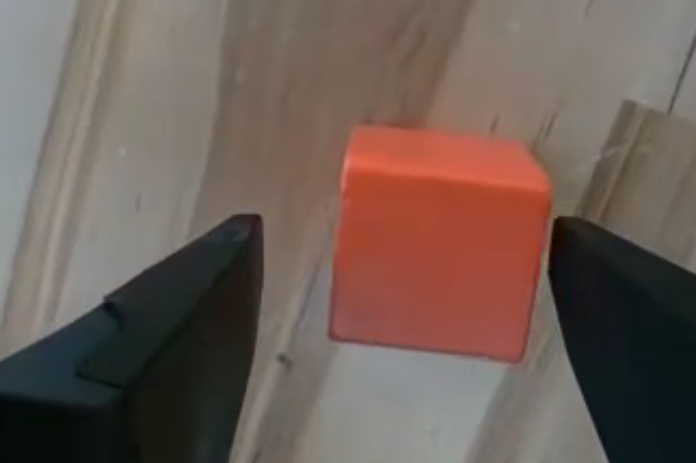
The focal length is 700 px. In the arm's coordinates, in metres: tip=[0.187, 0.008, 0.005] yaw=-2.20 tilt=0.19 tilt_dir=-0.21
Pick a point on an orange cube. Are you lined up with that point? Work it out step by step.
Orange cube: pixel (439, 239)
Where the gripper would land: (419, 252)
Offset right in the image ≈ 0.003 m
Offset up in the image ≈ 0.005 m
Image right, in the arm's axes = (cos(yaw), sin(yaw)) = (cos(-2.20), sin(-2.20)) = (-0.589, -0.808)
Image up, in the arm's axes = (-sin(yaw), cos(yaw)) = (0.808, -0.589)
Move = offset right · image right + offset up · image up = 0.003 · (-0.589, -0.808) + 0.005 · (0.808, -0.589) = (0.002, -0.005) m
New position = tip + move = (0.187, 0.008) + (0.002, -0.005) = (0.189, 0.003) m
Distance to move = √(0.002² + (-0.005)²) = 0.005 m
Lined up (within 0.02 m)? 0.005 < 0.02, so yes
